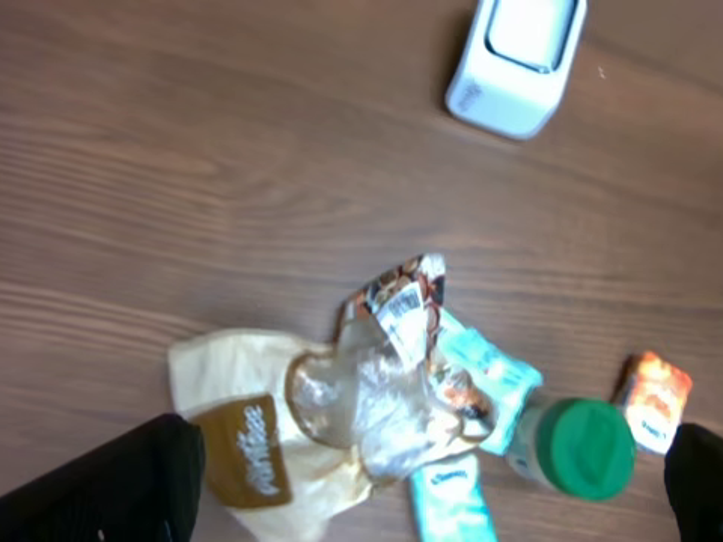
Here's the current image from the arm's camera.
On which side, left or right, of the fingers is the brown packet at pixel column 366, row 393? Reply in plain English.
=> For alignment with the brown packet at pixel column 366, row 393, the direction of travel is left.
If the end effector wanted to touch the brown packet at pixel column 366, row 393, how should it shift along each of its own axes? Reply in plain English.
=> The fingertips will meet the brown packet at pixel column 366, row 393 after a gripper-frame move of 4.2 cm left, 14.0 cm down and 18.2 cm forward.
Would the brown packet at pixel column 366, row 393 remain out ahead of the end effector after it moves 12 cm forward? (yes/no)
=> Yes
